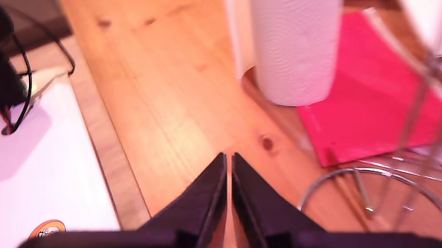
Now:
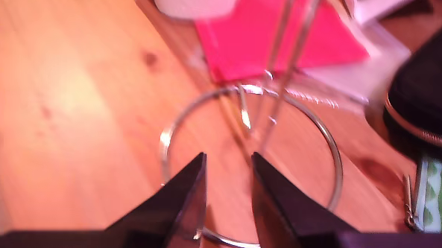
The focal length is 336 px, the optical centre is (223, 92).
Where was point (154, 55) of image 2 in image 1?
[270, 140]
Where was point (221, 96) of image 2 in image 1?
[337, 178]
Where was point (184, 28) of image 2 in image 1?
[291, 113]
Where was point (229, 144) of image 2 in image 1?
[354, 225]
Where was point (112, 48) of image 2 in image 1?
[235, 135]
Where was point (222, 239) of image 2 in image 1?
out of view
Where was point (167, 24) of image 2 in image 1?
[275, 110]
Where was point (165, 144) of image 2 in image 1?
hidden
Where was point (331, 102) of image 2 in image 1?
out of view
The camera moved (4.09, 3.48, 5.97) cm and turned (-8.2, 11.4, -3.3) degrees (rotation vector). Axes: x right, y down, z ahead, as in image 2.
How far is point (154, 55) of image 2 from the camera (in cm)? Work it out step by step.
Match in image 1: (270, 140)
Lens distortion: small
Without the rotation = (270, 140) rotated by (8.2, -11.4, 3.3) degrees = (201, 92)
Disparity in x = 201 - 154 = 47 px
Pixels from centre = 201 - 223 = -22 px
Depth = (focal length · move right - pixels from centre · move ahead) / disparity = (336 · 4.09 - (-22) · 5.97) / 47 = (1374.24 - (-131.34)) / 47 = 1505.58 / 47 = 32.0 cm
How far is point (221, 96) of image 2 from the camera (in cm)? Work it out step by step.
Match in image 1: (337, 178)
Lens distortion: small
Without the rotation = (337, 178) rotated by (8.2, -11.4, 3.3) degrees = (261, 130)
Disparity in x = 261 - 221 = 40 px
Pixels from centre = 261 - 223 = 38 px
Depth = (focal length · move right - pixels from centre · move ahead) / disparity = (336 · 4.09 - 38 · 5.97) / 40 = (1374.24 - 226.86) / 40 = 1147.38 / 40 = 28.7 cm
